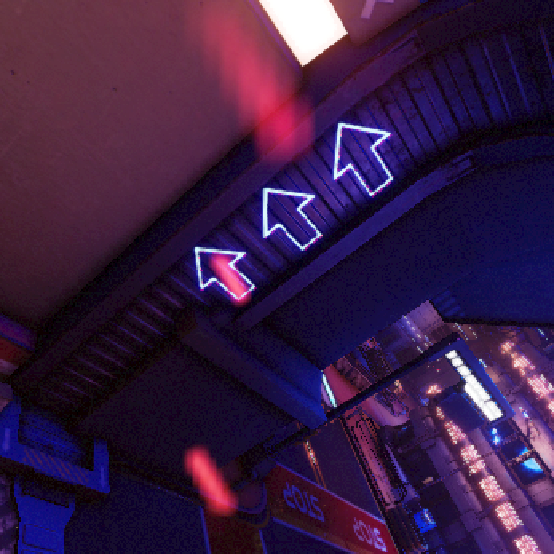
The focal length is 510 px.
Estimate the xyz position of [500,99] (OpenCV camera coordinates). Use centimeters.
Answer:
(300, -232, 793)

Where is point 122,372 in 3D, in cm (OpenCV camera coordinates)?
(-309, 192, 972)

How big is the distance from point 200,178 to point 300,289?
2.63 metres

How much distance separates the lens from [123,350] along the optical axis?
30.8 ft

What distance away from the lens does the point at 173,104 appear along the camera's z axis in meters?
7.69

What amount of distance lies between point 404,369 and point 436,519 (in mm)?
17217

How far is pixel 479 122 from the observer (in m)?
8.34

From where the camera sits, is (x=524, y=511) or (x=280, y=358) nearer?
(x=280, y=358)

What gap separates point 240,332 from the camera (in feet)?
31.5

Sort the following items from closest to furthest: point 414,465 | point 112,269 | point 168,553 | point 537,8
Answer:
1. point 537,8
2. point 112,269
3. point 168,553
4. point 414,465

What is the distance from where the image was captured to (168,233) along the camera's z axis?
8.16m

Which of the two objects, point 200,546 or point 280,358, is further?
point 200,546

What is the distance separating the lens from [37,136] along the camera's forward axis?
7316 millimetres

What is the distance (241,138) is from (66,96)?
102 inches

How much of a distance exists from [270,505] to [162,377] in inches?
316

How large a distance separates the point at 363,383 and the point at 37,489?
97.4 feet

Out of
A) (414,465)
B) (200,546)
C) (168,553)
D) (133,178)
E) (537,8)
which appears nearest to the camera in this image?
(537,8)

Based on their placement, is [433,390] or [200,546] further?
[433,390]

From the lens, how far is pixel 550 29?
22.5ft

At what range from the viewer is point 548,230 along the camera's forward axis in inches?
388

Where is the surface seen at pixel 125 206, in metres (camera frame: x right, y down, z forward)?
(-2.49, -1.08, 8.38)

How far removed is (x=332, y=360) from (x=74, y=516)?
6241mm

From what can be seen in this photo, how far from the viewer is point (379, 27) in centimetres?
755
